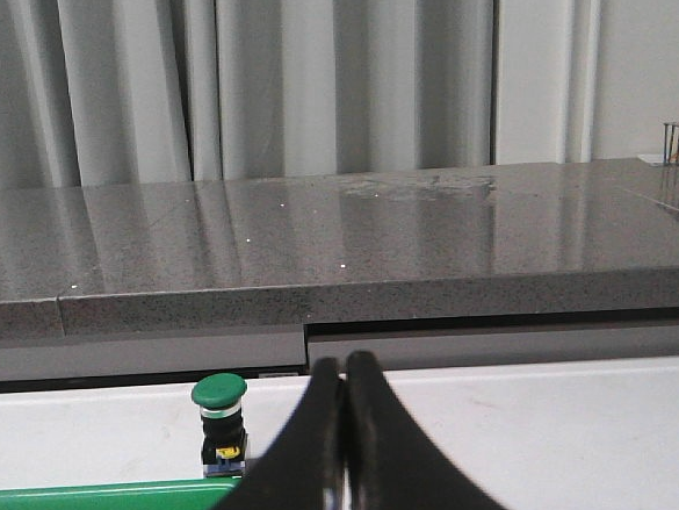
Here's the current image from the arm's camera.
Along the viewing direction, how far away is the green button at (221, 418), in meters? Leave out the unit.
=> 0.399
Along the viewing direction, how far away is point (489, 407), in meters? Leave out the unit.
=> 0.501
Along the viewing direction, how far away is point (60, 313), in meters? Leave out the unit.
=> 0.536
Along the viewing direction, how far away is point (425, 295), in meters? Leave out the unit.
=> 0.535
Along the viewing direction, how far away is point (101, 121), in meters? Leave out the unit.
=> 1.108
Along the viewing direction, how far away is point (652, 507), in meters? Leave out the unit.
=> 0.381
